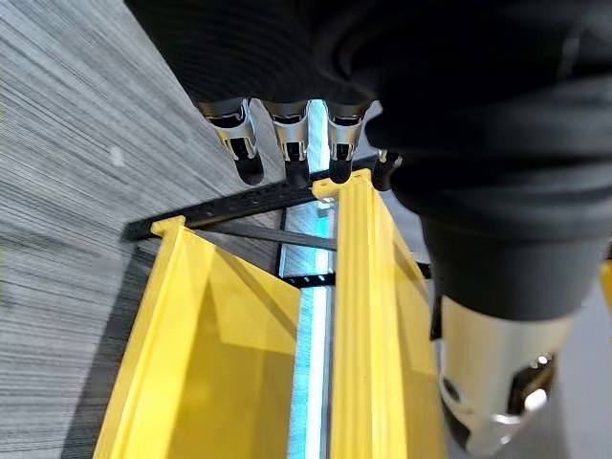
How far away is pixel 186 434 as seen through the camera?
0.465 m

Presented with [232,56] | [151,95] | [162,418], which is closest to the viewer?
[232,56]

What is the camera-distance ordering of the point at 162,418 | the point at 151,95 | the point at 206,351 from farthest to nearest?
1. the point at 151,95
2. the point at 206,351
3. the point at 162,418

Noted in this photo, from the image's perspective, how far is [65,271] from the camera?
0.525 metres

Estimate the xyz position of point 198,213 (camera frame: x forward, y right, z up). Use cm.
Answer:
(51.7, -19.6, 5.8)

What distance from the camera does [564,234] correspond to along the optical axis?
0.050 m

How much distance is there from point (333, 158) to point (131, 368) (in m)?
0.426

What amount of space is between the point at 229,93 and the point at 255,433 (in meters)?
0.658

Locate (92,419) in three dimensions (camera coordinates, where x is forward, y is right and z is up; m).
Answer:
(0.527, -0.387, -0.303)

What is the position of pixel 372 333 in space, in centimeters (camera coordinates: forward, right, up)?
(26.3, 5.3, -7.6)

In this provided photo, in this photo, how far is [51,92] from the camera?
54.6 centimetres

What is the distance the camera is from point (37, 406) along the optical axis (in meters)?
0.464

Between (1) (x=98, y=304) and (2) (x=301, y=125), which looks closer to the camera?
(2) (x=301, y=125)

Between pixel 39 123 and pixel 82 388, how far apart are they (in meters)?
0.470

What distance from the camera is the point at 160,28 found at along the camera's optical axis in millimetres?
71

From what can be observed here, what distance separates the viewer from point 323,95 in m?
0.093

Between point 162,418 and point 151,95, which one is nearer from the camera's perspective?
point 162,418

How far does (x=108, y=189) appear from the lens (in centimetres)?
60.9

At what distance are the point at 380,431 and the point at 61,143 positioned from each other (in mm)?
688

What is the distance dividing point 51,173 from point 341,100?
641mm

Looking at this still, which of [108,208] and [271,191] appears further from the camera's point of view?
[108,208]

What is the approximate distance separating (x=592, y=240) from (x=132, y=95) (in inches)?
33.64

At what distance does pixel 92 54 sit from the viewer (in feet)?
2.030
